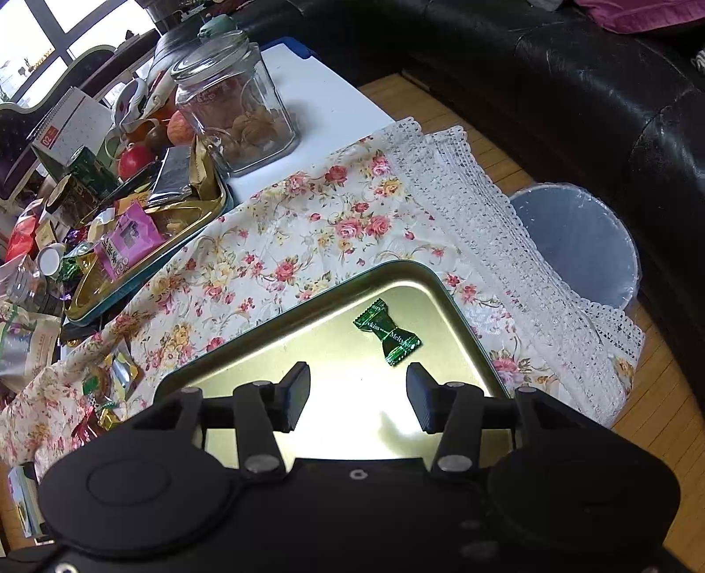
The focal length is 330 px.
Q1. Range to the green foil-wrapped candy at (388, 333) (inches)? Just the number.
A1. 11.2

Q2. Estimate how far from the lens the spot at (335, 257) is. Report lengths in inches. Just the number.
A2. 13.4

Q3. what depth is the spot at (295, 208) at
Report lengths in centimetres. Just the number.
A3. 37.1

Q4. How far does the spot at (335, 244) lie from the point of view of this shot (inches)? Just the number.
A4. 13.7

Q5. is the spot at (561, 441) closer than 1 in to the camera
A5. No

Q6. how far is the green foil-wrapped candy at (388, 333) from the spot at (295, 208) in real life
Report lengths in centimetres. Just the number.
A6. 18.8

